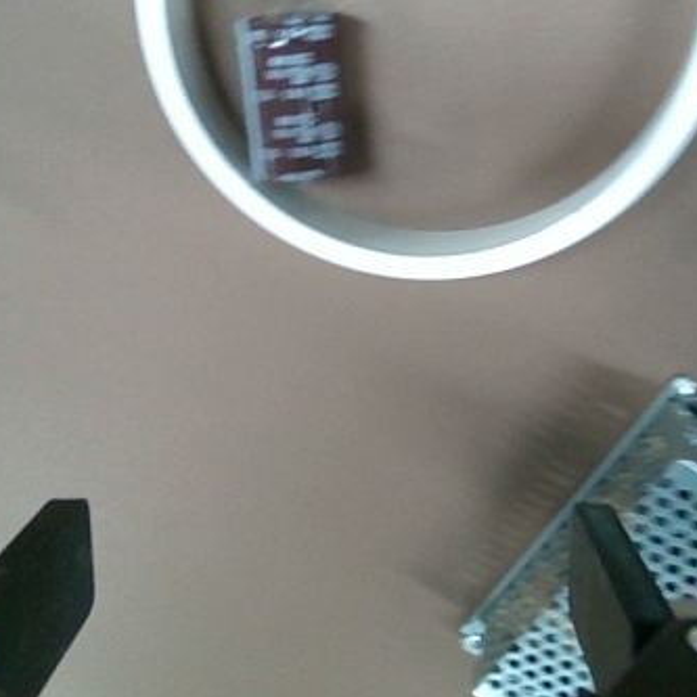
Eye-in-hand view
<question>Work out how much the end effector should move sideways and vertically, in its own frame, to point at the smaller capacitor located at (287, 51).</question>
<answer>1.5 cm left / 10.8 cm up</answer>
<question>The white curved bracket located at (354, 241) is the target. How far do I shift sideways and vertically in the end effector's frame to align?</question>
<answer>0.2 cm right / 5.5 cm up</answer>
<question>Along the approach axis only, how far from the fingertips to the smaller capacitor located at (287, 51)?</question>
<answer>approx. 6.4 cm</answer>
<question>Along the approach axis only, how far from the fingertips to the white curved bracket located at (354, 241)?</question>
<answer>approx. 8.0 cm</answer>
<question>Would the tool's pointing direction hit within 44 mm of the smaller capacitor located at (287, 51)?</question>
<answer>no</answer>
